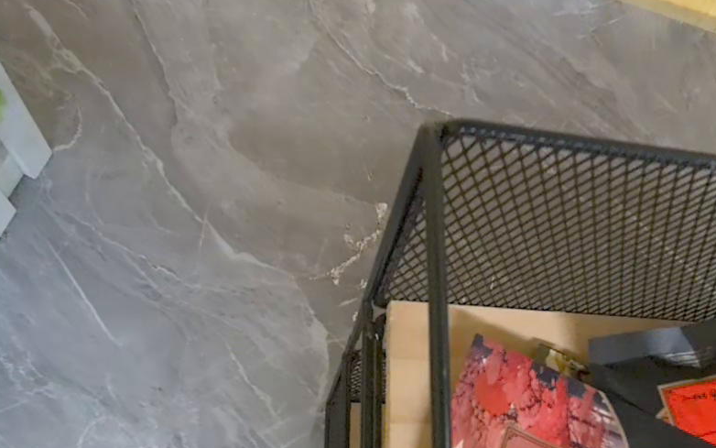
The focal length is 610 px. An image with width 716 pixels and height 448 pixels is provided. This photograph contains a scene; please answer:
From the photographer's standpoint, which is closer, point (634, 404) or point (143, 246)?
point (634, 404)

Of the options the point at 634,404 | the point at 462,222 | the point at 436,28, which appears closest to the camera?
the point at 462,222

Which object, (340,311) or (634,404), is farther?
(340,311)

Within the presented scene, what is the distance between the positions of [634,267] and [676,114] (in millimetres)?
366

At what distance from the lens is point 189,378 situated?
1.124 feet

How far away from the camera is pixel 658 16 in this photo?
517mm

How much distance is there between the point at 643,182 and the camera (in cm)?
13.8

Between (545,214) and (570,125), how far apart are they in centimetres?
33.3

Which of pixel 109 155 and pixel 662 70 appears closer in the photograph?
pixel 109 155

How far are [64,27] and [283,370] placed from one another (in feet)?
0.777

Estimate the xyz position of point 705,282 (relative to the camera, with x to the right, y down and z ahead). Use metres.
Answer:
(0.107, 0.017, 0.177)

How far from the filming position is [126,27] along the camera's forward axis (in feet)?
1.401

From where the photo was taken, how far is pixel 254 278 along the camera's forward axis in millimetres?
371

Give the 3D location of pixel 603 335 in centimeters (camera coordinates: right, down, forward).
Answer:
(8.2, 3.5, 19.2)

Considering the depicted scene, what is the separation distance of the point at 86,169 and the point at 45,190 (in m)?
0.024

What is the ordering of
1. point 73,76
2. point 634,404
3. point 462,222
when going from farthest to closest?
point 73,76, point 634,404, point 462,222

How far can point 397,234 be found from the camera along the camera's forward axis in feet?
0.554

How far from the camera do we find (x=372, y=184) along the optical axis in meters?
0.407

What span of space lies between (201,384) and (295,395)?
1.98 inches

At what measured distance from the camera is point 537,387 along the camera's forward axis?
0.174 meters

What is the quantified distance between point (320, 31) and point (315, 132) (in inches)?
2.89

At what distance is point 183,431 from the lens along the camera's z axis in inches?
13.01

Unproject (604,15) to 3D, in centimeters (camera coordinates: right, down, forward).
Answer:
(20.1, -15.4, 50.5)
